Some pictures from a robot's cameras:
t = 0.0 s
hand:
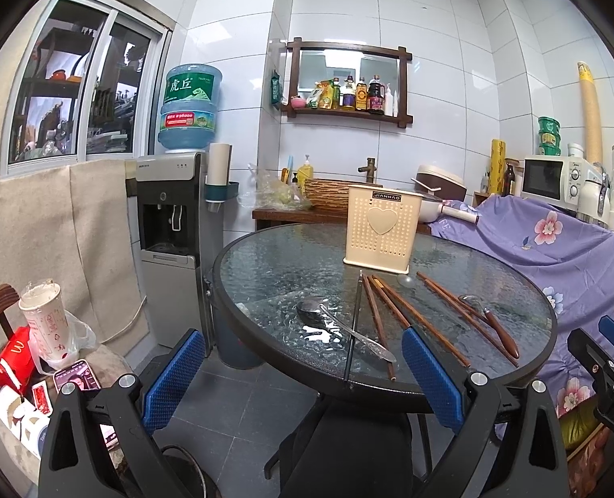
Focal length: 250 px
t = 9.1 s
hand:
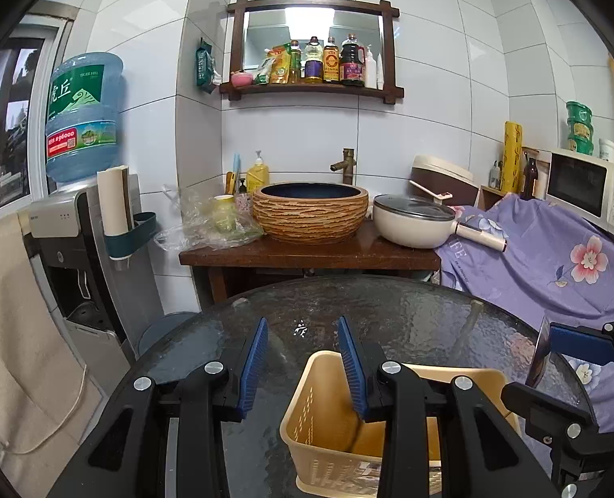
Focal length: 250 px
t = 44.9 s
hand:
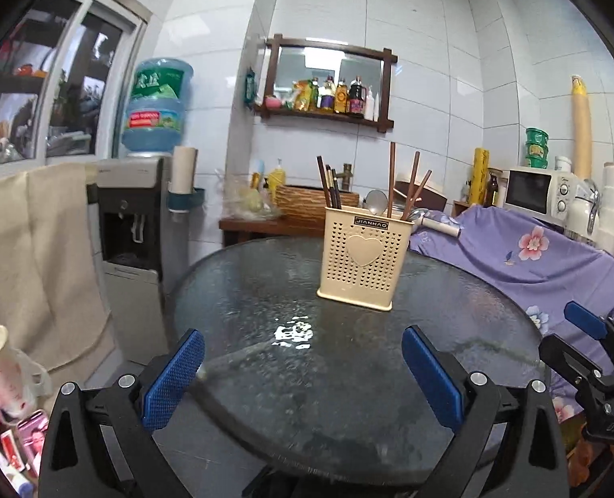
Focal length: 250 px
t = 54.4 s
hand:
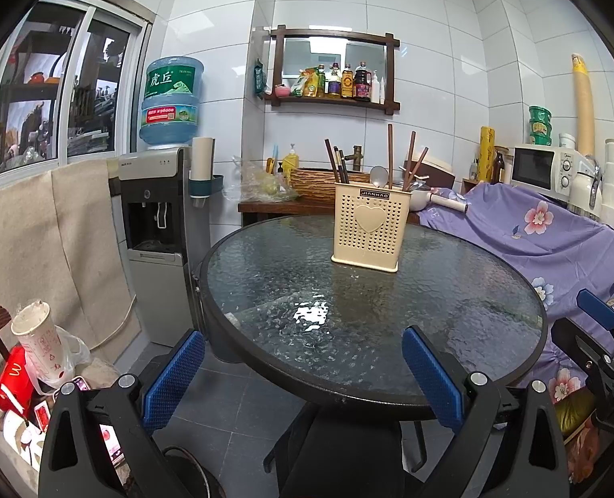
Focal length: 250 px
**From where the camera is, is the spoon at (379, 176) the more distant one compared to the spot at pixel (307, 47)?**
nope

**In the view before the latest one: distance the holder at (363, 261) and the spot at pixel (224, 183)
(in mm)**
785 millimetres

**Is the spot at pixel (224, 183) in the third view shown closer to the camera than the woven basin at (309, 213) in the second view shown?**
nope

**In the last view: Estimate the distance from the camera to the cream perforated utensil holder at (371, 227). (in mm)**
436 millimetres

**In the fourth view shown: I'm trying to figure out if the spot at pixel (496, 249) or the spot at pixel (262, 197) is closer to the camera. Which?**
the spot at pixel (496, 249)

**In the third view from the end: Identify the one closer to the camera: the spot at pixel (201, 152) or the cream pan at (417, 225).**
the cream pan at (417, 225)

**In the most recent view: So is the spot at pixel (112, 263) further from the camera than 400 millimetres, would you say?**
yep

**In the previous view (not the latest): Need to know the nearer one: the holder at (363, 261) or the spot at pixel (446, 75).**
the holder at (363, 261)

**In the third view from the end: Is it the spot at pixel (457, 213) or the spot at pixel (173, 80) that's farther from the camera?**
the spot at pixel (457, 213)

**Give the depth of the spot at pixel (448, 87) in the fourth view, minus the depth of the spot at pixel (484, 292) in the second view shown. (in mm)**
544 millimetres

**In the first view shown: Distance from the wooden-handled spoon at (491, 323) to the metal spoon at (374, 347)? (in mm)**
195 millimetres

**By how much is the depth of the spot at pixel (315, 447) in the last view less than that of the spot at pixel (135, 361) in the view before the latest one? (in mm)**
707 millimetres

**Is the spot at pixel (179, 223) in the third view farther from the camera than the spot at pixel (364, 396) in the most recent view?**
yep

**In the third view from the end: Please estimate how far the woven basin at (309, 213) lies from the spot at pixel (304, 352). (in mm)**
396 millimetres

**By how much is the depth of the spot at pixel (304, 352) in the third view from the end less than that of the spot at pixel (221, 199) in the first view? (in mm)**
561 millimetres

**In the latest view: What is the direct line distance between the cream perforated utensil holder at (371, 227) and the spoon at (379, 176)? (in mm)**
97 millimetres

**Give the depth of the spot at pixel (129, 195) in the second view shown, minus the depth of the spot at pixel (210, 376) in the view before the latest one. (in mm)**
269 millimetres

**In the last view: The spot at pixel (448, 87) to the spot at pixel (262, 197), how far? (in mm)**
1372 millimetres

